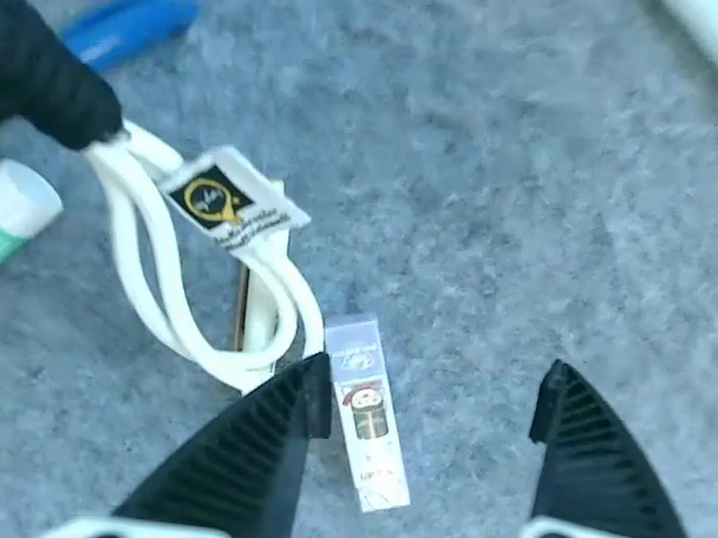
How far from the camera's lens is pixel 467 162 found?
171 mm

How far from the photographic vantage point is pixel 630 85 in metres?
0.170

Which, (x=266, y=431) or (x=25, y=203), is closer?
(x=266, y=431)

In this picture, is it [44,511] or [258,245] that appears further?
[44,511]

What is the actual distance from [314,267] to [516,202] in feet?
0.227

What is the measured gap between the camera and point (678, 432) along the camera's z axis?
0.180 metres

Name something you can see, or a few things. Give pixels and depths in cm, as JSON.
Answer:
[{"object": "small labelled block", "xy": [364, 421], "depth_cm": 16.3}]

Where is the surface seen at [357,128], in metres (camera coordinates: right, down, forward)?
(-0.001, -0.045, 0.170)

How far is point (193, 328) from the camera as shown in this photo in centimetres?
14.7

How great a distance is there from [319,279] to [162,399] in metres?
0.065

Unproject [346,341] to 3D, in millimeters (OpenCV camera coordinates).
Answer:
(-4, 22, 161)

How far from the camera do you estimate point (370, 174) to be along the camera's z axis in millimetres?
171

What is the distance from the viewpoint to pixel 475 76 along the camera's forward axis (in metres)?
0.169

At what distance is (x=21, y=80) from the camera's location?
0.096 m

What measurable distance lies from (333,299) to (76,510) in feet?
0.365

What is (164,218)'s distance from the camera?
131mm

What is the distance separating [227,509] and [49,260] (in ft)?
0.414
